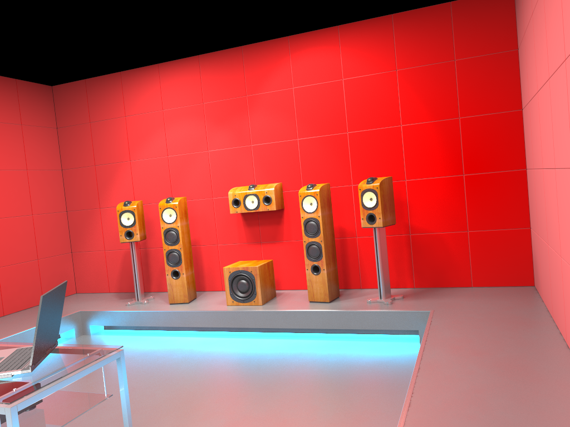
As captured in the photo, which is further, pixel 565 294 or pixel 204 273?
pixel 204 273

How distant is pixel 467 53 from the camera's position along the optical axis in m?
4.24

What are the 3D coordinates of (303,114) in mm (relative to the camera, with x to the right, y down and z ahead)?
(181, -961, 4799)

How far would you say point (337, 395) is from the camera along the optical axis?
9.85ft

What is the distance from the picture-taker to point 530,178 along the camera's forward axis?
156 inches

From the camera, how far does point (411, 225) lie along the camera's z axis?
4.53m

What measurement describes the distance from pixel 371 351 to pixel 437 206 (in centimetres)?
150

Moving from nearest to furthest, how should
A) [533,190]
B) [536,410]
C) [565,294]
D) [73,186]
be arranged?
[536,410] → [565,294] → [533,190] → [73,186]

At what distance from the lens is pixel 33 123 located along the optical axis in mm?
5573

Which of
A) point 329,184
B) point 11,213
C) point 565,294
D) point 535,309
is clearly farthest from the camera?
point 11,213

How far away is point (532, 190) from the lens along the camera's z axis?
152 inches

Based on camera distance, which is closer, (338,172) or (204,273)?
(338,172)

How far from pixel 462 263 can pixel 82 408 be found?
341 centimetres

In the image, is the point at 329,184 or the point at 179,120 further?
the point at 179,120

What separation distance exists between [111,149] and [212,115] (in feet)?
4.43

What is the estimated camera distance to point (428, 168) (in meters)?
4.43

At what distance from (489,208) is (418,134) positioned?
2.93ft

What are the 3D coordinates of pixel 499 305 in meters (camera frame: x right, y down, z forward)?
(1.62, 0.70, 3.73)

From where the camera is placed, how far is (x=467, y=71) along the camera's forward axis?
13.9 ft

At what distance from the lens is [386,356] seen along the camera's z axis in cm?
358

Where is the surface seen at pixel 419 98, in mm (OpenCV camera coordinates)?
(1205, -1031, 4407)

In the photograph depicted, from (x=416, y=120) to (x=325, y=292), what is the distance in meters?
1.74

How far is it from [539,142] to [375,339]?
1.91m
